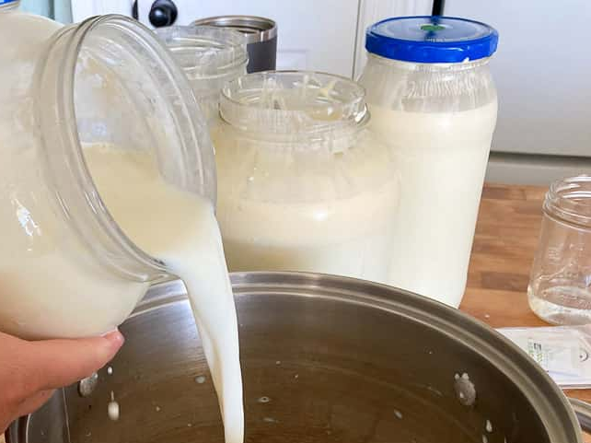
Query: From this vantage point, how far off is the glass canning jar at (x=302, y=177)?
Result: 0.863 m
Query: Who's farther from the camera here, the surface at (x=327, y=352) or the surface at (x=145, y=236)?
Result: the surface at (x=327, y=352)
Query: Is distance camera to the blue plastic lid at (x=431, y=39) smaller than 0.5 m? Write 1 for yes and 0 for no.
Result: 0
Query: Range to the surface at (x=417, y=215)?
Result: 0.969 m
Query: Report the point-to-point distance between the surface at (x=145, y=236) and the surface at (x=327, y=352).
Result: 0.223 m
Query: What depth does the camera see the surface at (x=330, y=418) at?
Result: 0.912 m
